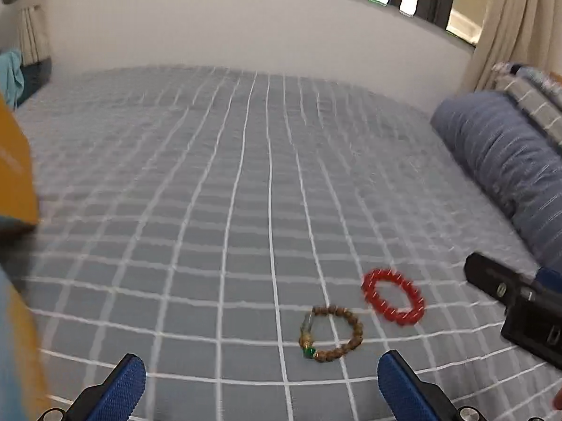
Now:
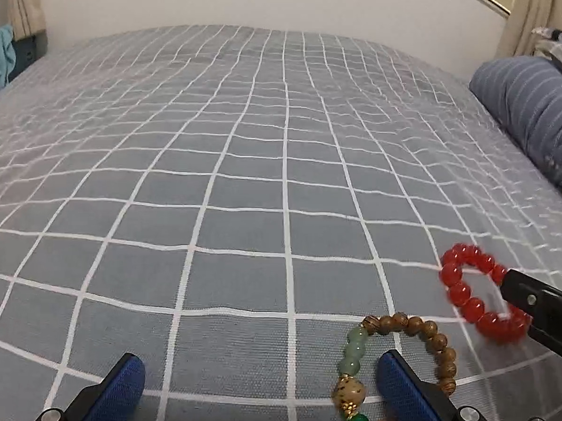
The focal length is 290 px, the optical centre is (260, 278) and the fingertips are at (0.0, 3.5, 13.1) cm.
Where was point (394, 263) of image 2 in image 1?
[332, 283]
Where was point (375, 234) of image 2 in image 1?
[323, 266]
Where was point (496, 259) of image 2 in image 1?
[404, 277]
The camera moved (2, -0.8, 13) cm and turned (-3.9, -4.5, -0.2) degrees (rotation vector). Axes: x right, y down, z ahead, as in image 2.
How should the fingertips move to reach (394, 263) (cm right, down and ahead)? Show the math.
Same point in image 1: (332, 283)
Lens distortion: too large to triangulate
Depth ≈ 15.1 cm
Right of the camera ≈ 7.6 cm
Down from the camera ≈ -0.8 cm
Offset = (right, down, depth) - fingertips = (7.6, -0.8, 15.1) - (0.0, 3.5, 13.1) = (7.6, -4.3, 2.0) cm
Would the fingertips close on that exact spot? no
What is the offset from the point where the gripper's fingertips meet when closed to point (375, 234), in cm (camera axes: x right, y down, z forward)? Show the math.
Same point in image 1: (323, 266)
Lens distortion: too large to triangulate
Depth ≈ 16.6 cm
Right of the camera ≈ 7.0 cm
Down from the camera ≈ -2.7 cm
Offset = (right, down, depth) - fingertips = (7.0, -2.7, 16.6) - (0.0, 3.5, 13.1) = (7.0, -6.2, 3.5) cm
Would the fingertips close on that exact spot? no
